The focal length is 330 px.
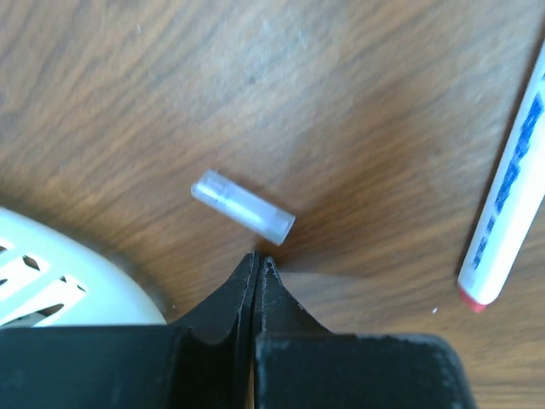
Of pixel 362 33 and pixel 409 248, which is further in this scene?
pixel 409 248

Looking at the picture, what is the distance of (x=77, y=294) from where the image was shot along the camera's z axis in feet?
0.493

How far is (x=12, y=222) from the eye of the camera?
0.170 metres

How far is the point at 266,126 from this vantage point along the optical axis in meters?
0.117

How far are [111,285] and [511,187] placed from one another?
169 mm

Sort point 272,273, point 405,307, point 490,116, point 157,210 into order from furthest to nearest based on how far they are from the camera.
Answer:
point 157,210 → point 405,307 → point 272,273 → point 490,116

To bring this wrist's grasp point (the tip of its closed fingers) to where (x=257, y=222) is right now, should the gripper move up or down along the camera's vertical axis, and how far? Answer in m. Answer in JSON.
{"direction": "up", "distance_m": 0.018}

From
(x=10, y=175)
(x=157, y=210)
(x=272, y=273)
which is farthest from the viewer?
(x=10, y=175)

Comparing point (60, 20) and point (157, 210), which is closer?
point (60, 20)

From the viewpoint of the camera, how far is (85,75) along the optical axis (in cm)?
13.2

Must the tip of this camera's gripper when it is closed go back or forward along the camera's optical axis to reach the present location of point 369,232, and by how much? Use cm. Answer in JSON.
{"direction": "back", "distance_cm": 2.3}

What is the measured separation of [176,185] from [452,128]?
0.356 ft

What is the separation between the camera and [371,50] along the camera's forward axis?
9.4cm

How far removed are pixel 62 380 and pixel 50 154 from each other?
0.168 m

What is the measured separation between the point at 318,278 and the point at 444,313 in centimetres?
5.3

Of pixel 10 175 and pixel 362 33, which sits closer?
pixel 362 33

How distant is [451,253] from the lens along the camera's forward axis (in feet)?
0.389

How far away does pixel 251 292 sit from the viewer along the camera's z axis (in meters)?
0.100

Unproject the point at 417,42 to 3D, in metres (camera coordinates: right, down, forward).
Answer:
(0.038, -0.045, 0.090)

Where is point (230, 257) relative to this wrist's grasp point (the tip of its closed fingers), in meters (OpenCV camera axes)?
(-0.014, 0.000, 0.010)

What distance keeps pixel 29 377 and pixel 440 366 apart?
3.9cm

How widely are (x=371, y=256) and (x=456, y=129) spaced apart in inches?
2.20

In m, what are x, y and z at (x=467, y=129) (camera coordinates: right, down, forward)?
(0.056, -0.023, 0.096)

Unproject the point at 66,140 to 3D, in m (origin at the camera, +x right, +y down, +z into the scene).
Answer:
(-0.099, -0.031, 0.154)

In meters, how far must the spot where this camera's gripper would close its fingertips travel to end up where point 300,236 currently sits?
0.024

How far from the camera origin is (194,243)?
16.1 cm

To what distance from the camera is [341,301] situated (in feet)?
0.486
